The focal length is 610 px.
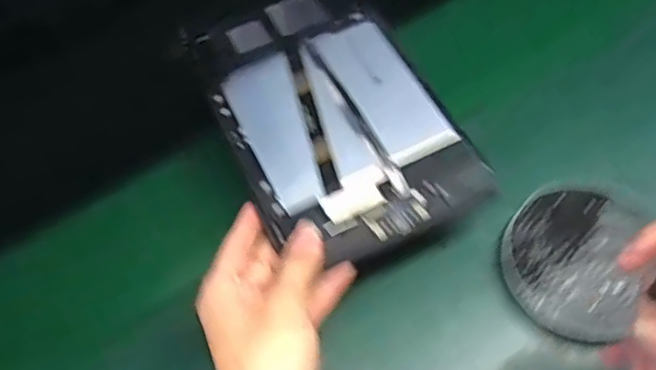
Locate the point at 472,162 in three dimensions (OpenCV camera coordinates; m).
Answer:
(0.098, -0.016, 0.411)

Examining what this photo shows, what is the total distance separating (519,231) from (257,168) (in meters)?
0.20

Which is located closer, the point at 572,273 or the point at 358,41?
the point at 572,273

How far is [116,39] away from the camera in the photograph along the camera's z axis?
68.4 centimetres

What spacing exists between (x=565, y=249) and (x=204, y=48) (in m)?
0.32

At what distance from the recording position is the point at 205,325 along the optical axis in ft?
1.14

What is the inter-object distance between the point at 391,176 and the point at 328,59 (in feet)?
0.39

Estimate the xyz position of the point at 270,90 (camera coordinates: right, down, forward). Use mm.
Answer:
(-43, -71, 460)

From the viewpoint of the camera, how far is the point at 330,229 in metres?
0.40

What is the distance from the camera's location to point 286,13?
0.50 m

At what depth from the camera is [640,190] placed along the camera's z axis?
746mm

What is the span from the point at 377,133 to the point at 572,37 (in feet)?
1.50

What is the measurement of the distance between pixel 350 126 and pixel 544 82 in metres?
0.48

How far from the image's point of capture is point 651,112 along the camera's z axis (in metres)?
0.72

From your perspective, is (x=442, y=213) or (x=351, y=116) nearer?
(x=442, y=213)

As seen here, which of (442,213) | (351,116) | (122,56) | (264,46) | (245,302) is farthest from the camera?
(122,56)

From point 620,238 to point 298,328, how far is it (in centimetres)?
25.3

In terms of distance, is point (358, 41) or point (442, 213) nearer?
point (442, 213)

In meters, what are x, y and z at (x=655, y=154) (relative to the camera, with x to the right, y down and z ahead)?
(0.393, -0.036, 0.724)

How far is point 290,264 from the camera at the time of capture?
365 mm

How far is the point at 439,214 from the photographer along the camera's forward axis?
39.3 cm

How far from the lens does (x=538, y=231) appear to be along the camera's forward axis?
44.9 cm

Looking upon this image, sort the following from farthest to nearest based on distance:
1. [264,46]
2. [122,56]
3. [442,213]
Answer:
[122,56], [264,46], [442,213]
